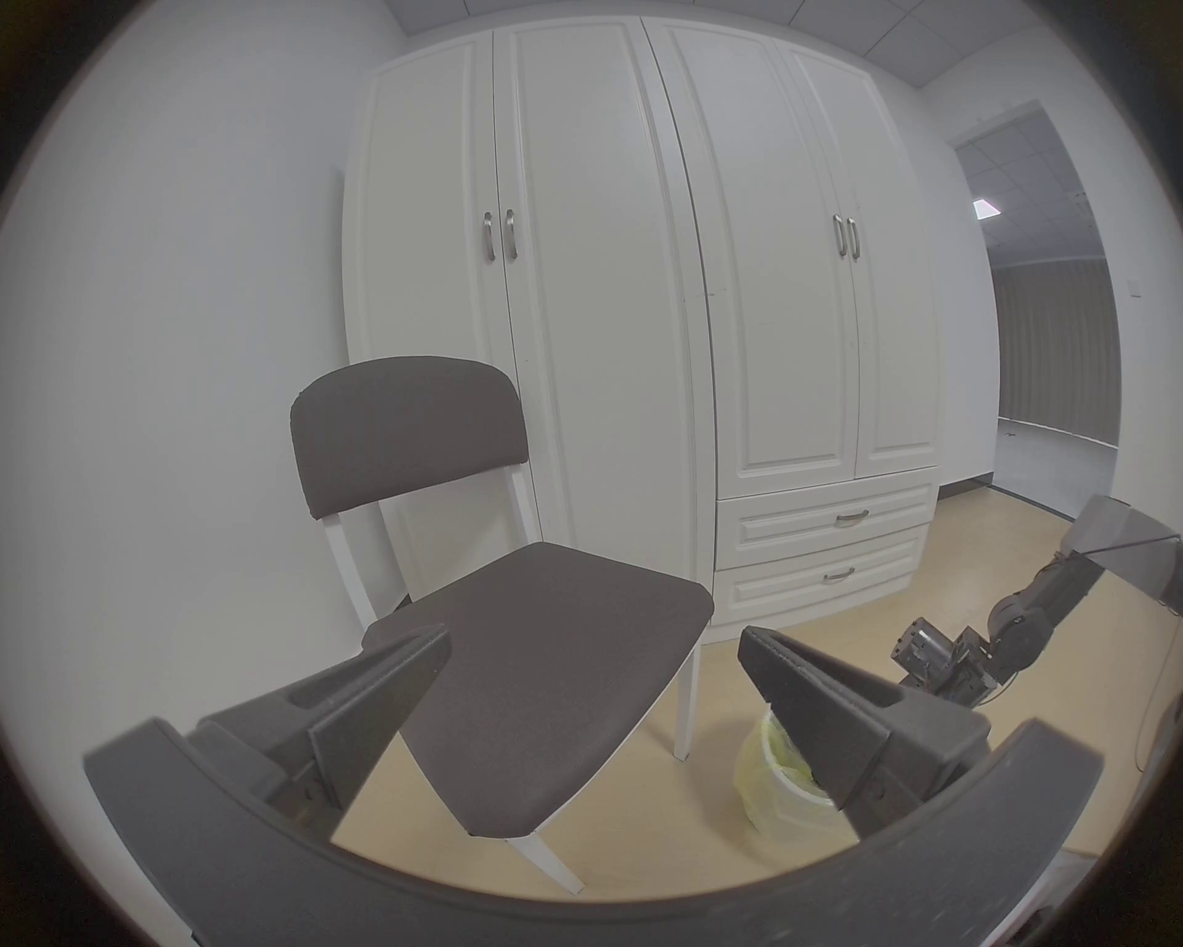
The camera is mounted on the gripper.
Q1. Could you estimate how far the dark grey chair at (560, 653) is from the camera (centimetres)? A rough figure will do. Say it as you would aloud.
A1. thirty-two centimetres

